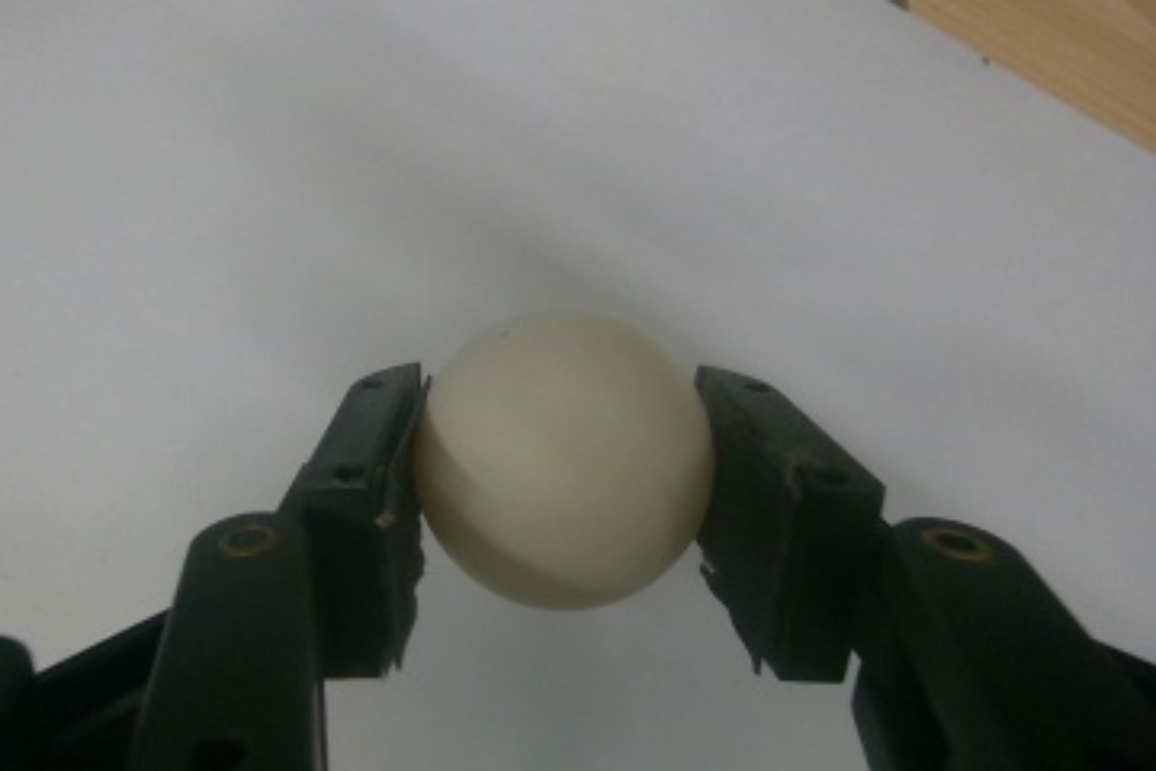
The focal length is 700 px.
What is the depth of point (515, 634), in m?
0.177
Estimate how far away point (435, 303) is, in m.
0.193
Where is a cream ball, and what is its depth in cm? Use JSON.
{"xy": [563, 467], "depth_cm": 8.2}
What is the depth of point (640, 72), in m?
0.212
